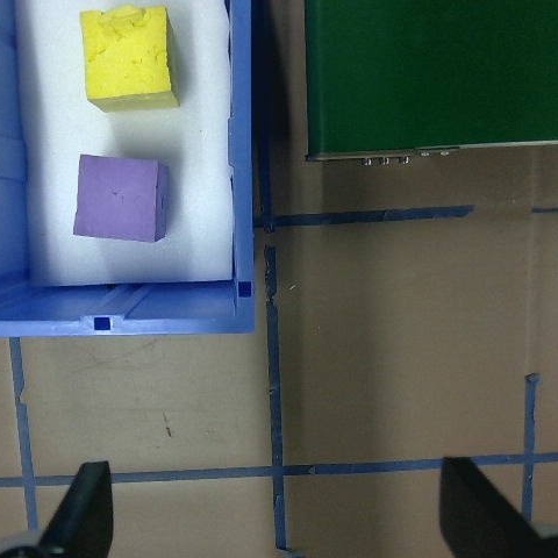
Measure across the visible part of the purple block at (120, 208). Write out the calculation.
Real size ≈ 6.1 cm
Edges: (119, 240), (124, 158)
Size in the image = √((124 − 119)² + (240 − 158)²) = 82 px
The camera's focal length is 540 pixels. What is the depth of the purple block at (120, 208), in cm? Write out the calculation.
Depth = focal length × real size / size in the image = 540 × 6.1 / 82 = 40.2 cm
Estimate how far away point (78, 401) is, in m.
0.508
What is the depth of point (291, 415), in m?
0.506
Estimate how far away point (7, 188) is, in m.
0.417
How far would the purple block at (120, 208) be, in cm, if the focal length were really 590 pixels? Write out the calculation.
Depth = focal length × real size / size in the image = 590 × 6.1 / 82 = 43.9 cm
